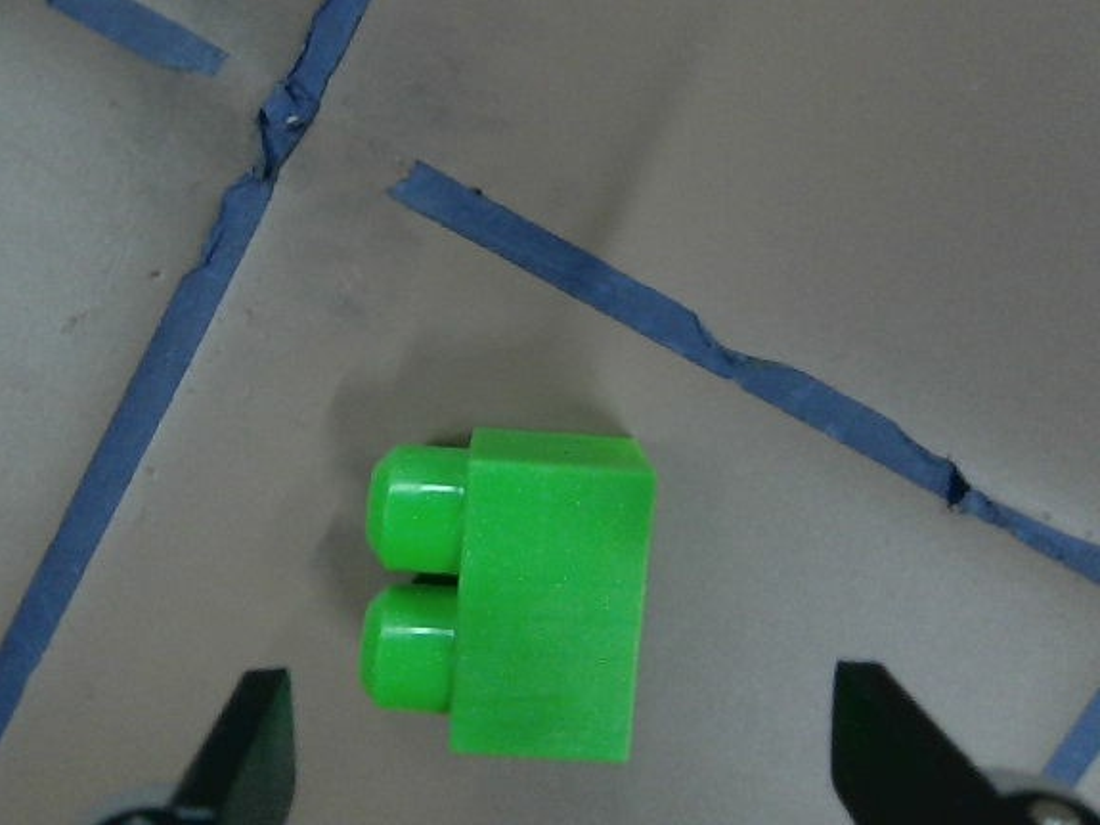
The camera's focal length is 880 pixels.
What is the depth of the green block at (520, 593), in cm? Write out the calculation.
Physical span: about 5.3 cm
Endpoints: (398, 585), (643, 601)
Span in the image = sqrt((643 - 398)^2 + (601 - 585)^2) = 246 px
Depth = focal length * physical span / span in the image = 880 * 5.3 / 246 = 19.0 cm
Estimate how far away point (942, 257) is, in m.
0.20
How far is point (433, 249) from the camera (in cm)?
19.8
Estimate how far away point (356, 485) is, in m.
0.21
